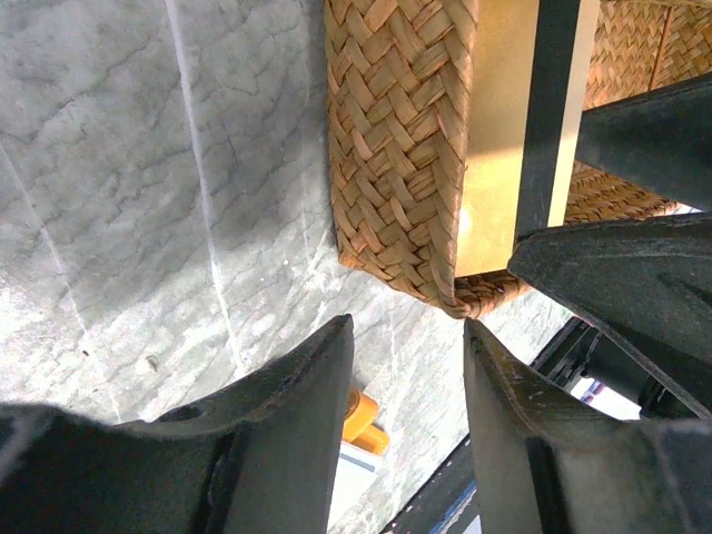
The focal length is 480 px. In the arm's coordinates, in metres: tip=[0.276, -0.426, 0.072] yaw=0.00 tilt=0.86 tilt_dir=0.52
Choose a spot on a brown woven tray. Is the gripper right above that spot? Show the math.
Brown woven tray: pixel (399, 41)
Going straight down, the gripper lands at: (308, 265)
Error right in the image ≈ 0.006 m
Error up in the image ≈ 0.079 m
Image right, in the arm's axes = (cos(yaw), sin(yaw)) = (cos(0.00), sin(0.00)) = (1.000, 0.000)
Image up, in the arm's axes = (-sin(yaw), cos(yaw)) = (0.000, 1.000)
Move = error right × image right + error up × image up = 0.006 × (1.000, 0.000) + 0.079 × (0.000, 1.000) = (0.006, 0.079) m
Target = tip + move = (0.276, -0.426) + (0.006, 0.079) = (0.282, -0.347) m
Distance to move = √(0.006² + 0.079²) = 0.079 m
Lined up (within 0.02 m)? 0.079 ≥ 0.02, so no
